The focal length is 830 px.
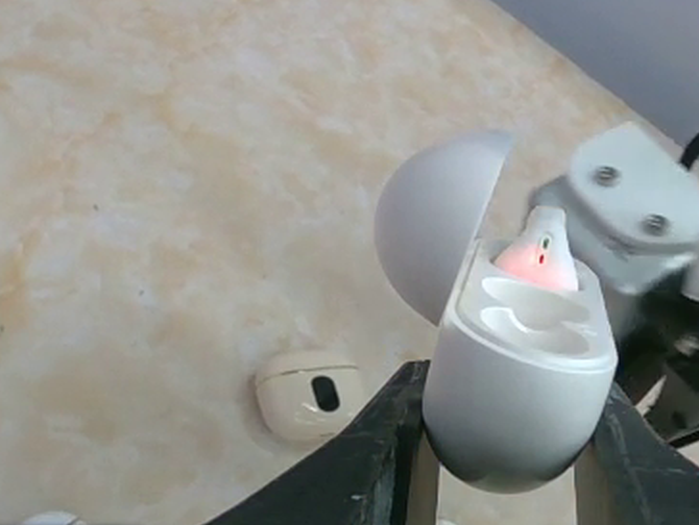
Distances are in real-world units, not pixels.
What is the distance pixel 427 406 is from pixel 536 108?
2.031ft

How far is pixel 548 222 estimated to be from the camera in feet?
0.402

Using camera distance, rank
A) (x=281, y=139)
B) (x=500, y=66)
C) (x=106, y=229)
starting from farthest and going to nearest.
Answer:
(x=500, y=66) → (x=281, y=139) → (x=106, y=229)

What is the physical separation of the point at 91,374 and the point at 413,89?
344mm

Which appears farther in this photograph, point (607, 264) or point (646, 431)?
point (607, 264)

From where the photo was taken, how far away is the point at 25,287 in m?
0.413

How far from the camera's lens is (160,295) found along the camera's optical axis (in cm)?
43.6

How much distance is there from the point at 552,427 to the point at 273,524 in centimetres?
3.8

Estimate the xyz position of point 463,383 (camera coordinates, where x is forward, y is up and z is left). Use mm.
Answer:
(102, -15, -14)

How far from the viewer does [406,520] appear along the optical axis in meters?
0.096

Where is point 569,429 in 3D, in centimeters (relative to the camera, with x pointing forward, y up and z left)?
(10.3, -2.1, -2.8)

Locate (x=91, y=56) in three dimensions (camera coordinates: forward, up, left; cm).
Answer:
(52.4, 12.0, 14.8)

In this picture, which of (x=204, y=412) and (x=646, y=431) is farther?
(x=204, y=412)

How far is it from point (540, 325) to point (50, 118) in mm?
426

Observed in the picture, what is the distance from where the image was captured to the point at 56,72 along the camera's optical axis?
0.504m

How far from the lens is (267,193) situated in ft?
1.671

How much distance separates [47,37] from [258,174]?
0.141 metres

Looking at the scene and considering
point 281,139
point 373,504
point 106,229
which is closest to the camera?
point 373,504

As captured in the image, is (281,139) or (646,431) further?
(281,139)

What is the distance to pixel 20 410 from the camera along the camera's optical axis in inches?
14.77

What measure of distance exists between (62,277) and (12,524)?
0.397 ft

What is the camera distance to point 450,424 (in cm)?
10.5

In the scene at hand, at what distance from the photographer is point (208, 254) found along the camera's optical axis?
465 millimetres
